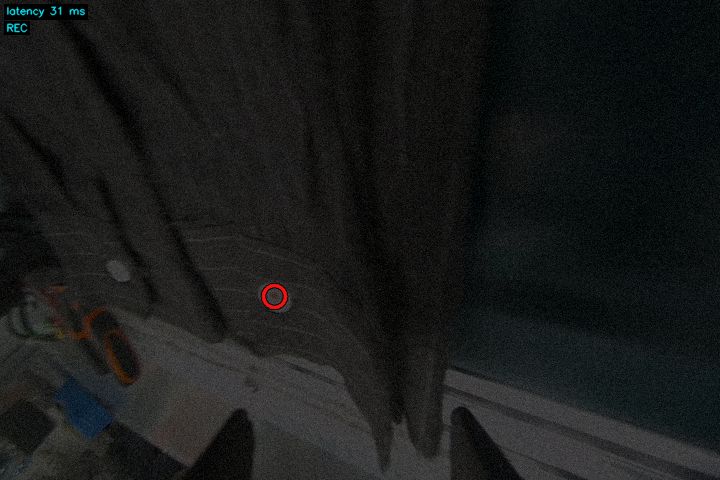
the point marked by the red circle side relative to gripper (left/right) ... left
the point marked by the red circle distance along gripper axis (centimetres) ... 5.3
